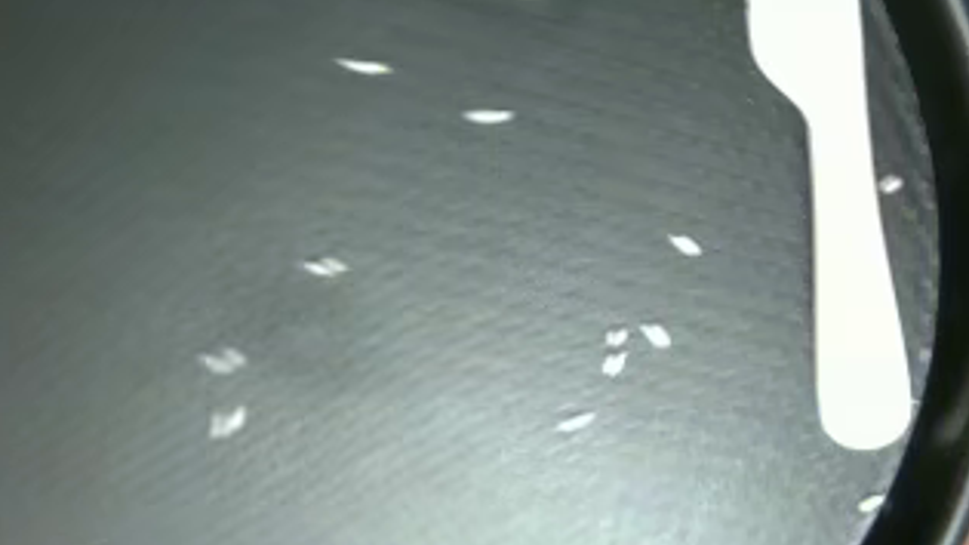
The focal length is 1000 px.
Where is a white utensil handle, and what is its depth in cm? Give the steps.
Location: (856, 315)
Endpoints: (815, 281), (892, 273)
Size in the image = √((892 - 815)² + (281 - 273)²) = 77 px
Real size ≈ 1.9 cm
Depth = focal length × real size / size in the image = 1000 × 1.9 / 77 = 24.7 cm
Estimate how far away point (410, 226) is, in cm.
24.8
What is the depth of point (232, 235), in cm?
24.7
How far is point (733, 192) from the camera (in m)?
0.249
